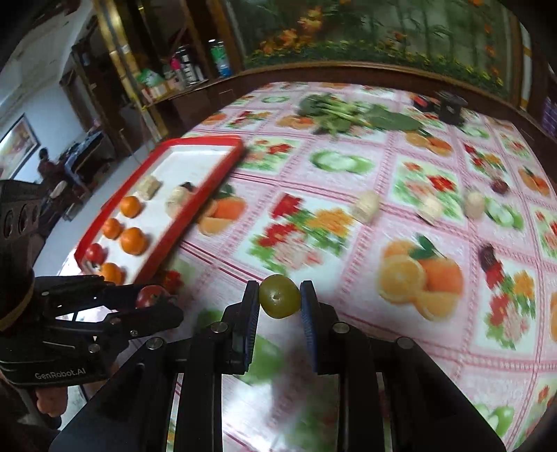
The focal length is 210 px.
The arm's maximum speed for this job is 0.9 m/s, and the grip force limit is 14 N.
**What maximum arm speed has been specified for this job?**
0.9 m/s

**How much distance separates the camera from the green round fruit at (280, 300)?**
107mm

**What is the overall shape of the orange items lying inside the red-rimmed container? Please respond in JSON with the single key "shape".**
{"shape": "round"}

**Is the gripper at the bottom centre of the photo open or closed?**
The gripper is closed around a small round object.

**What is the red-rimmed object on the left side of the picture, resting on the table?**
A tray with a white interior

